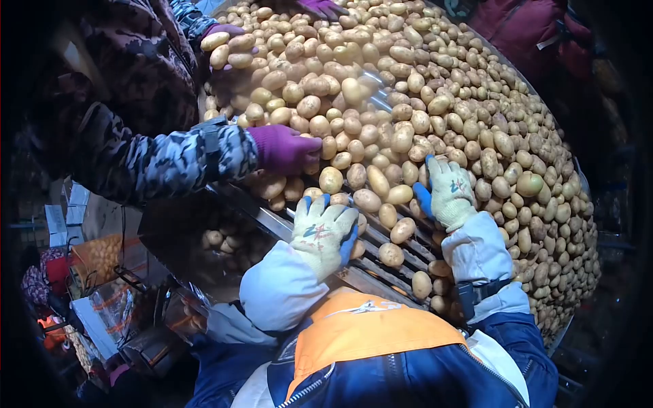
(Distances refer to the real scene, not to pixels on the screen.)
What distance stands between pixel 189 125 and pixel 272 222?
301mm

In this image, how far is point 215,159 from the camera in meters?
0.27

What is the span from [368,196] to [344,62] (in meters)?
0.33

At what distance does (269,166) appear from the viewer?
343mm

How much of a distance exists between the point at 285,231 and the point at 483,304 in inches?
15.09

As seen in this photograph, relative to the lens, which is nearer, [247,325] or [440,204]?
[247,325]

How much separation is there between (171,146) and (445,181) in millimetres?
445

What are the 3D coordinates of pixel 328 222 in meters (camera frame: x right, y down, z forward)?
(0.003, 0.036, 0.338)

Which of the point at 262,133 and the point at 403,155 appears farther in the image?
the point at 403,155

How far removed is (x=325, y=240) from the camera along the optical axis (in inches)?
12.53

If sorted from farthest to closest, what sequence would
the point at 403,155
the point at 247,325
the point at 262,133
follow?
the point at 403,155 → the point at 262,133 → the point at 247,325

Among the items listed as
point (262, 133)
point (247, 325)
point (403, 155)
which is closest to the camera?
point (247, 325)

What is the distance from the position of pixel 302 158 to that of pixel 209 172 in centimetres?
16.0

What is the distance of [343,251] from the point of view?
340 mm

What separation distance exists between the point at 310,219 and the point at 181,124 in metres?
0.34

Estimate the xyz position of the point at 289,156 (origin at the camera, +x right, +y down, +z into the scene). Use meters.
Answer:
(-0.062, -0.072, 0.337)

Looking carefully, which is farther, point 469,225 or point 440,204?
point 440,204

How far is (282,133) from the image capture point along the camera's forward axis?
329 millimetres

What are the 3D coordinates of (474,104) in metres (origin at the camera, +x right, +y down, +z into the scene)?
(0.402, -0.262, 0.422)

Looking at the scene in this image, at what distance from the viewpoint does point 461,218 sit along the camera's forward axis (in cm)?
30.8

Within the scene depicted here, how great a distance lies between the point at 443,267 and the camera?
0.39 meters

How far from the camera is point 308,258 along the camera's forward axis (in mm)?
309

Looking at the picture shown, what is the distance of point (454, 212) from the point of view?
32.1 centimetres
